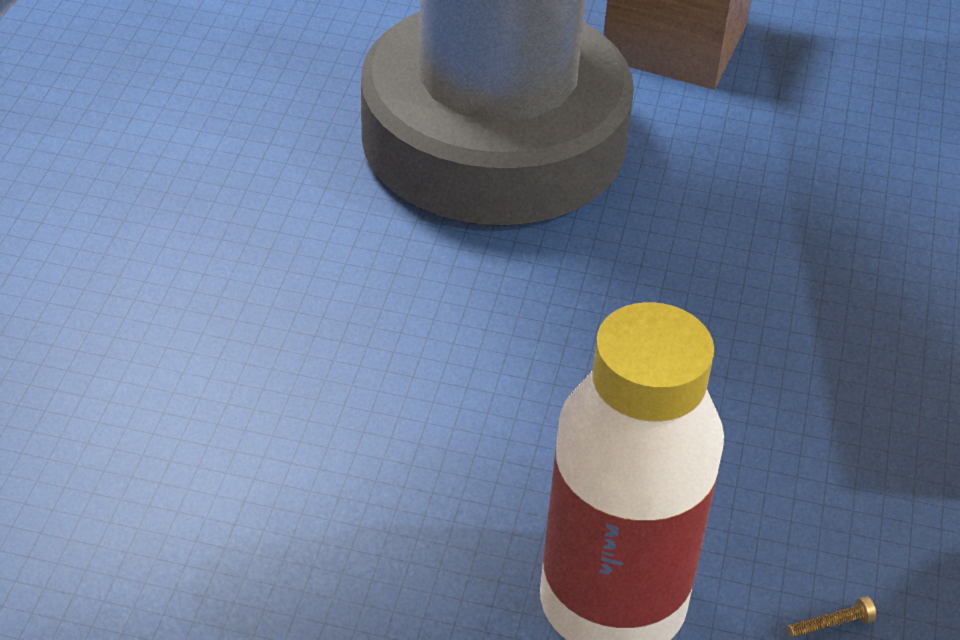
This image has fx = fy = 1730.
By my estimate, the spot at 553,410 is 57.0 centimeters from the camera.
Relative to the camera, the bolt at 855,612 sits at a depth of 51.2 centimeters.
The distance between the lens and the spot at 214,312 is 59.5 centimeters.
